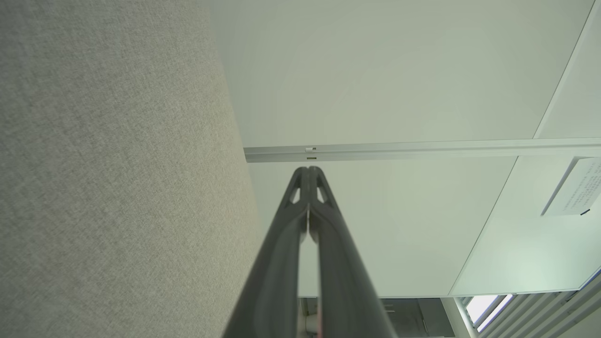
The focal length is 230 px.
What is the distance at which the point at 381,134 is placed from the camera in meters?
0.716

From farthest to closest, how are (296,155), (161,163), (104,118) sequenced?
1. (296,155)
2. (161,163)
3. (104,118)

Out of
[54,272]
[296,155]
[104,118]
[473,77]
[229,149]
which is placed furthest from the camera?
[296,155]

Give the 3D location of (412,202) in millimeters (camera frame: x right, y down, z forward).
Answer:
(411, 153, 839)

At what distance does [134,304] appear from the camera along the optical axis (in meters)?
0.169

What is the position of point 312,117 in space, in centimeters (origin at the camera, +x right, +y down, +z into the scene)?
(3.6, -13.6, 71.5)

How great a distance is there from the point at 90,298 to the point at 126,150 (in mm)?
101

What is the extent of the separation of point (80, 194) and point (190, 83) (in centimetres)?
16.5

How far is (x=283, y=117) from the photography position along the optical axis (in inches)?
28.53

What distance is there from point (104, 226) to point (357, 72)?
0.624 m

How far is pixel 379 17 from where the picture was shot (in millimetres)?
546

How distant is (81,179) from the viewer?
13.5 centimetres

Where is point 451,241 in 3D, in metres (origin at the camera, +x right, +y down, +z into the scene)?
(0.623, 0.340, 0.935)

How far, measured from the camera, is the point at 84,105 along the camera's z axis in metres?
0.137

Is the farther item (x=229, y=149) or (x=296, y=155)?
(x=296, y=155)

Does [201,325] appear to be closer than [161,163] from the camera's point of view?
No

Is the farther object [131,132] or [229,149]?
[229,149]

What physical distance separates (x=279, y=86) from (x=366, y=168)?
39.5 cm

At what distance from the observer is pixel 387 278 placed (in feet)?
3.570

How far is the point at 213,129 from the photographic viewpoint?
0.312 meters

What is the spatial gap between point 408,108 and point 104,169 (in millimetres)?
690

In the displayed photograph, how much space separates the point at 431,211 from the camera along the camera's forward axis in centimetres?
85.7

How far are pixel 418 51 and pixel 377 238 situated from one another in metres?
0.713
